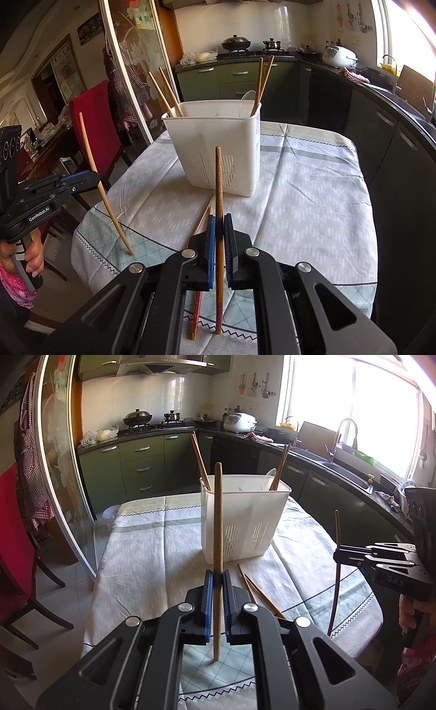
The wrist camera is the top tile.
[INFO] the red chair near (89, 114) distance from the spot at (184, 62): 123 cm
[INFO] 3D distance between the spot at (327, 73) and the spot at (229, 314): 139 cm
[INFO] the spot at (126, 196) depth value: 36 cm
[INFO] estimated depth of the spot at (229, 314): 17 cm
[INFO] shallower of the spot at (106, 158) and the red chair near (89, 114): the red chair near (89, 114)
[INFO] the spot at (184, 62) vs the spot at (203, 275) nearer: the spot at (203, 275)
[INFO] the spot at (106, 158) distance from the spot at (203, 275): 124 cm
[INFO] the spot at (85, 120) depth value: 72 cm
